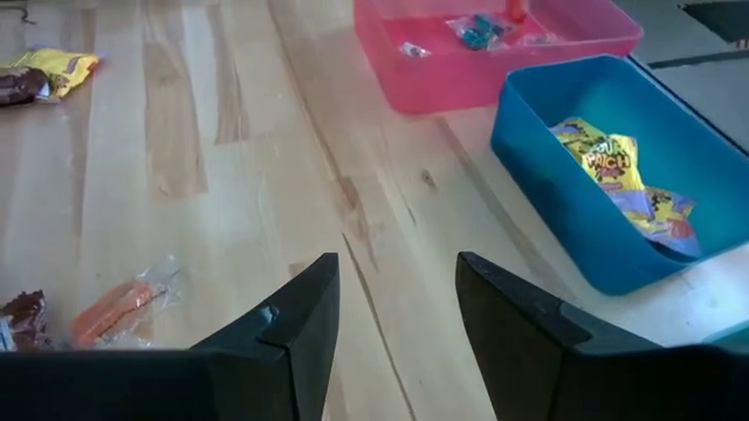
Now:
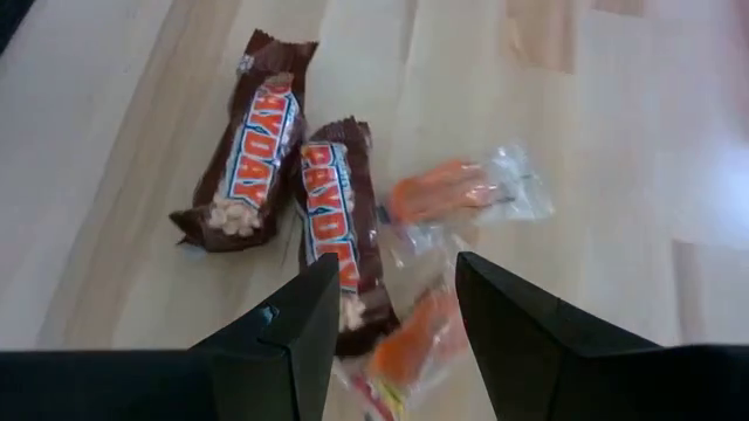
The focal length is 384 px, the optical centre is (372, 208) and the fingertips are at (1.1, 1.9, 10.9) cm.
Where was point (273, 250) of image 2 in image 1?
out of view
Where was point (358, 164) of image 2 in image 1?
[27, 323]
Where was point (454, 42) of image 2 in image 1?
[116, 205]
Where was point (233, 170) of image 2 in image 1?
out of view
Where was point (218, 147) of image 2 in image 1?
out of view
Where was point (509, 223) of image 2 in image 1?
[168, 309]
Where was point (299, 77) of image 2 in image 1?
out of view
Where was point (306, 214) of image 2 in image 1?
out of view
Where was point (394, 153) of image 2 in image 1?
[76, 299]
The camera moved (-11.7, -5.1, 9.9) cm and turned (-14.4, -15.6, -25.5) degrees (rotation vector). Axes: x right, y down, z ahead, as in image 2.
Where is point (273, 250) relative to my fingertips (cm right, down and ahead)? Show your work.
Same point in image 1: out of view, so can't triangulate
Depth by eye ~ 15.6 cm
Right of the camera = (x - centre x) * depth / focal length = (273 - 372) * 15.6 / 384 = -4.0 cm
Down from the camera = (y - centre y) * depth / focal length = (250 - 208) * 15.6 / 384 = 1.7 cm
Offset = (right, down, depth) - fingertips = (-4.0, 1.7, 15.6) - (1.1, 1.9, 10.9) = (-5.1, -0.2, 4.7) cm
Would closing now pinch that exact spot? no
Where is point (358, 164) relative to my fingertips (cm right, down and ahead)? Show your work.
Same point in image 1: (27, 323)
Lens distortion: small
With the camera's turn undone = (27, 323) rotated by (14.4, 15.6, 25.5) degrees = (186, 104)
Shift in x = 186 - 358 = -172 px
Pixels from centre = 186 - 372 = -186 px
Depth = (focal length * move right - pixels from centre * move ahead) / shift = (384 * (-11.7) - (-186) * 9.9) / (-172) = (-4492.8 - (-1841.4)) / (-172) = -2651.4 / (-172) = 15.4 cm
Right of the camera = (x - centre x) * depth / focal length = (358 - 372) * 15.4 / 384 = -0.6 cm
Down from the camera = (y - centre y) * depth / focal length = (164 - 208) * 15.4 / 384 = -1.8 cm
Offset = (right, down, depth) - fingertips = (-0.6, -1.8, 15.4) - (1.1, 1.9, 10.9) = (-1.7, -3.7, 4.5) cm
Would closing now pinch that exact spot? no
